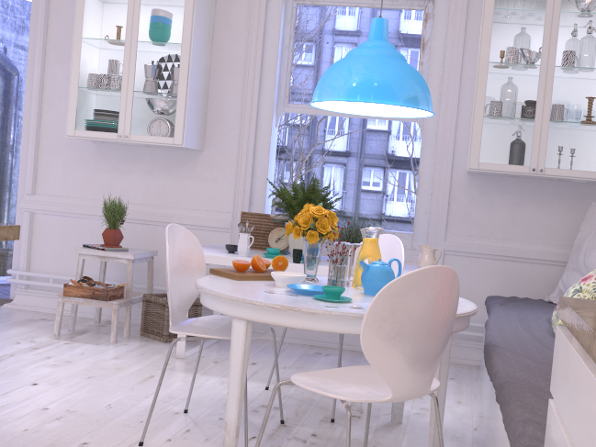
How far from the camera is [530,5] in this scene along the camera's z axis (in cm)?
479

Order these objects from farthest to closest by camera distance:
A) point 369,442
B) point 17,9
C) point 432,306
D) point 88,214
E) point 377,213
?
point 377,213 → point 17,9 → point 88,214 → point 369,442 → point 432,306

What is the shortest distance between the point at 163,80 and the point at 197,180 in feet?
2.46

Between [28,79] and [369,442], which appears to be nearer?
[369,442]

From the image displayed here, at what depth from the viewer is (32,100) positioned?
587 centimetres

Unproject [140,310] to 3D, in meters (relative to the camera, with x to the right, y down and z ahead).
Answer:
(-1.10, 0.61, 5.74)

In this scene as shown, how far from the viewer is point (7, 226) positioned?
245 centimetres

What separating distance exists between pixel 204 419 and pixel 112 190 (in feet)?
8.66

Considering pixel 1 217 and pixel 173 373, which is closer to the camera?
pixel 173 373

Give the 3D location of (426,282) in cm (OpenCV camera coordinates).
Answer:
(37, 17, 234)

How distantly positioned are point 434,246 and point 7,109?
3.78m

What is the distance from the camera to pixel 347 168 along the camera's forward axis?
8.80 m

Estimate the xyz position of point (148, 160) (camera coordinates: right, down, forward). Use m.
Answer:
(-1.04, -0.44, 5.72)

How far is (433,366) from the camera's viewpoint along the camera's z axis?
96.4 inches

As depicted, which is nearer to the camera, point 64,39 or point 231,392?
point 231,392

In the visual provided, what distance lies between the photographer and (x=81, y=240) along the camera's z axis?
19.2 feet

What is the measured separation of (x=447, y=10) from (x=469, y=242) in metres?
1.53

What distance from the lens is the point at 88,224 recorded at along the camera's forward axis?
229 inches

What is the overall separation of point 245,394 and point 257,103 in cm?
292

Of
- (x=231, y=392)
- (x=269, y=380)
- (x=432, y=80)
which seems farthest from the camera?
(x=432, y=80)

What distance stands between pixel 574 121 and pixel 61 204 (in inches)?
138

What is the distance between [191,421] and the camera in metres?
3.49

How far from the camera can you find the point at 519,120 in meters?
4.82
